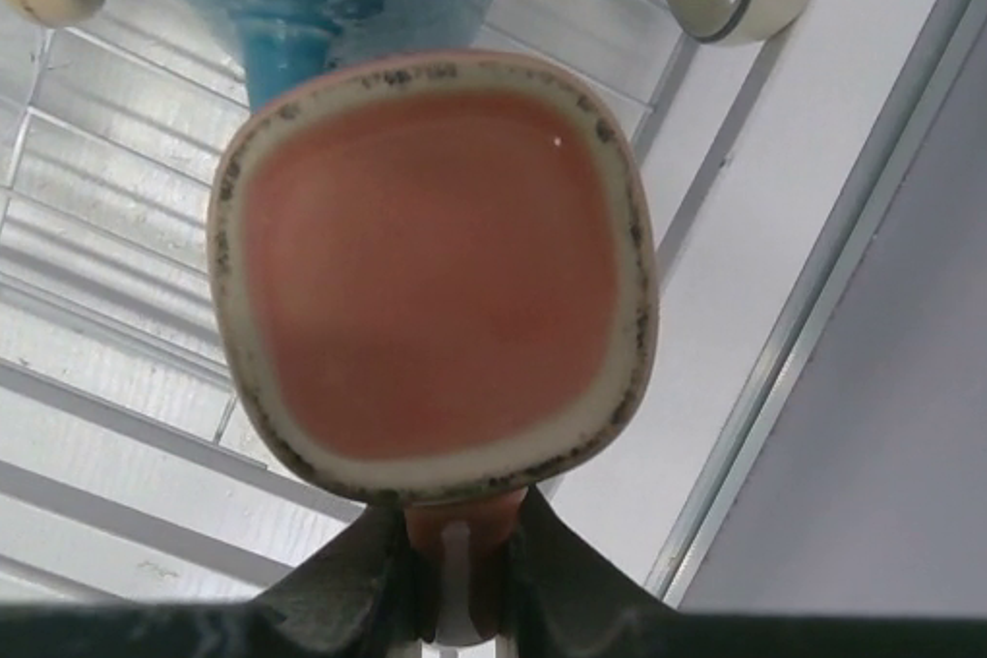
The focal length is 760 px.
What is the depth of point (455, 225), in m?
0.089
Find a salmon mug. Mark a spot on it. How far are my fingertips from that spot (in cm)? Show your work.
Where the fingertips would meet: pixel (462, 472), depth ≈ 14.9 cm
Salmon mug: pixel (430, 227), depth ≈ 8.9 cm
Forward = object depth − fingertip depth = 8.9 − 14.9 = -6.0 cm
Right of the fingertips ≈ -0.3 cm
Down from the fingertips ≈ -3.6 cm
Total distance = √(forward² + right² + down²) = √((-6.0)² + (-0.3)² + (-3.6)²) = 7.0 cm
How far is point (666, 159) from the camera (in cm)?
27.6
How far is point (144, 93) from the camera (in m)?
0.259
